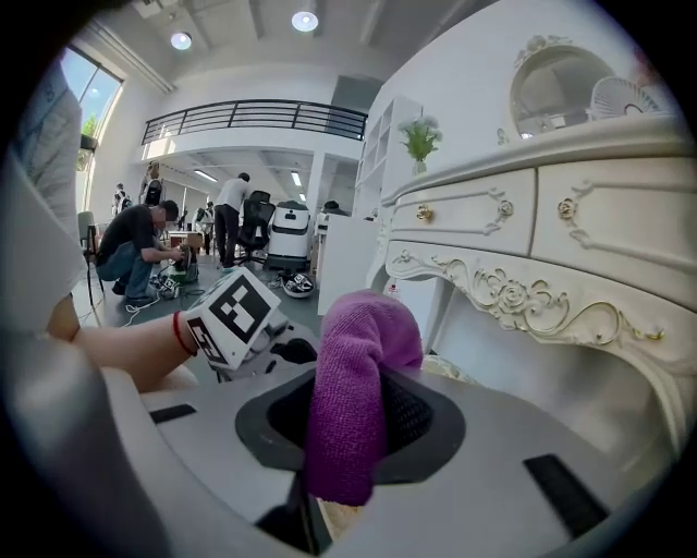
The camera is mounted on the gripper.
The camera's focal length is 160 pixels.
Between the spot at column 303, row 250 and the potted plant at column 422, row 137, the greater distance from the camera belongs to the spot at column 303, row 250.
The image puts the spot at column 315, row 284 at a depth of 66.9 in.
The distance of the potted plant at column 422, row 137 from the spot at column 433, row 338 is about 32.8 in.
The spot at column 472, row 325 is at a depth of 23.4 in.
As far as I can tell, the spot at column 252, row 240 is 80.9 in from the camera.
